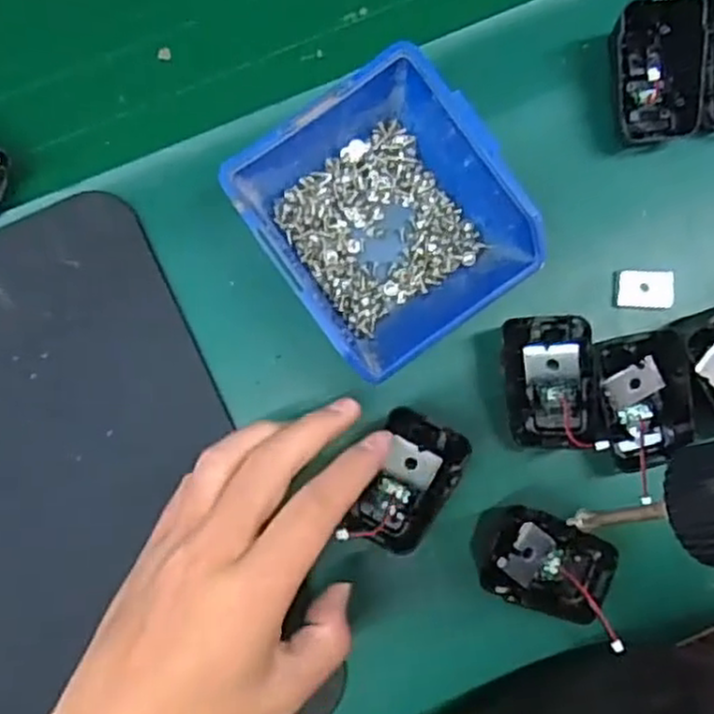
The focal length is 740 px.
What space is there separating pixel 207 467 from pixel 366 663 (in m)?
0.150

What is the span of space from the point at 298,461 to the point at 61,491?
0.155 metres

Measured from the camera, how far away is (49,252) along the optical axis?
0.389 m

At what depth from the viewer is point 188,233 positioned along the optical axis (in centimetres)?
39.2

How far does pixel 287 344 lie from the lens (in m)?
0.394

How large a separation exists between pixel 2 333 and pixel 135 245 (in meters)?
0.083

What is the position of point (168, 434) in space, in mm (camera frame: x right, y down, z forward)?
(-99, 41, 388)

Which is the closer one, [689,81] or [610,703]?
[610,703]

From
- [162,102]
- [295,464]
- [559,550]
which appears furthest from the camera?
[162,102]

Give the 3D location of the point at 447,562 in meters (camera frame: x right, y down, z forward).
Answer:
(0.047, 0.106, 0.382)

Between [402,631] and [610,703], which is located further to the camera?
[402,631]

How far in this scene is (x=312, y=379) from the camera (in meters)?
0.392

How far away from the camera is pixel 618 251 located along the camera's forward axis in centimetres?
40.2

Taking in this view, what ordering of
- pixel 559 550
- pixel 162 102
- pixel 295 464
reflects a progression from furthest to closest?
pixel 162 102
pixel 559 550
pixel 295 464

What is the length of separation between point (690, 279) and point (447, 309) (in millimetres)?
137

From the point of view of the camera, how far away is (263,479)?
296 mm

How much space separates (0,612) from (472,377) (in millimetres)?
273

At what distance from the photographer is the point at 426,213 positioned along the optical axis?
393 mm

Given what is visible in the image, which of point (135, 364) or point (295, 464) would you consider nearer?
point (295, 464)

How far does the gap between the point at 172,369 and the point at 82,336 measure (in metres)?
0.050

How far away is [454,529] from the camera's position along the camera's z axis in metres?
0.384

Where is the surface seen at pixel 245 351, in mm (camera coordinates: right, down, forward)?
(-59, -3, 394)

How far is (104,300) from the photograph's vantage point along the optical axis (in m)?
0.390
